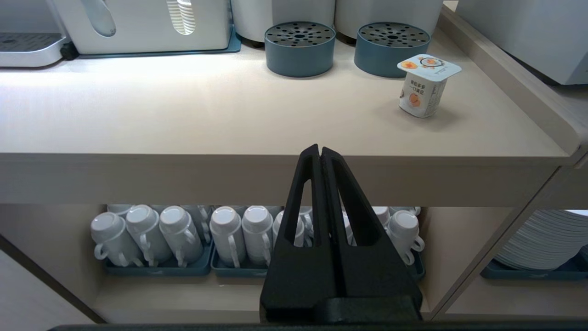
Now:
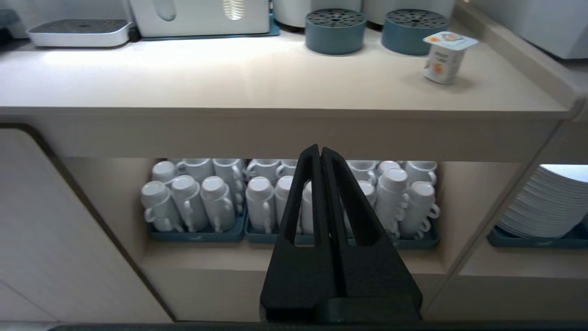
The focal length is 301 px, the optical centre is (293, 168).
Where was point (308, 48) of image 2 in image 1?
[270, 70]
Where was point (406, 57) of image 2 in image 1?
[381, 81]
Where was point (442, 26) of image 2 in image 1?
[422, 45]
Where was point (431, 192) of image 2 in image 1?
[414, 224]
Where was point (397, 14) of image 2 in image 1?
[371, 28]
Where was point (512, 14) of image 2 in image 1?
[504, 28]
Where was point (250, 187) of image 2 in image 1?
[213, 220]
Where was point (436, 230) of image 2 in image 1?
[421, 264]
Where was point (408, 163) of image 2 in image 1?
hidden
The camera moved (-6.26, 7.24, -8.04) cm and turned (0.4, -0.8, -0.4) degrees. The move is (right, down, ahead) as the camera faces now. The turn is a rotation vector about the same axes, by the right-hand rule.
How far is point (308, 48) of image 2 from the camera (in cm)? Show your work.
Match in image 1: (270, 70)
Lens distortion: small
With the camera's turn undone = (270, 70) rotated by (-0.4, 0.8, 0.4) degrees = (275, 72)
Disparity in x = 275 - 308 = -33 px
Pixels from centre = 275 - 293 = -18 px
Depth = (focal length · move right - pixels from centre · move ahead) / disparity = (301 · (-6.26) - (-18) · (-8.04)) / (-33) = (-1884.26 - 144.72) / (-33) = -2028.98 / (-33) = 61.5 cm
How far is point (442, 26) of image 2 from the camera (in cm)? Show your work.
Match in image 1: (422, 45)
Lens distortion: small
With the camera's turn undone = (422, 45) rotated by (-0.4, 0.8, 0.4) degrees = (427, 48)
Disparity in y = 48 - 26 = 22 px
Pixels from centre = 48 - 168 = -120 px
Depth = (focal length · move down - pixels from centre · move ahead) / disparity = (301 · 7.24 - (-120) · (-8.04)) / 22 = (2179.24 - 964.8) / 22 = 1214.44 / 22 = 55.2 cm
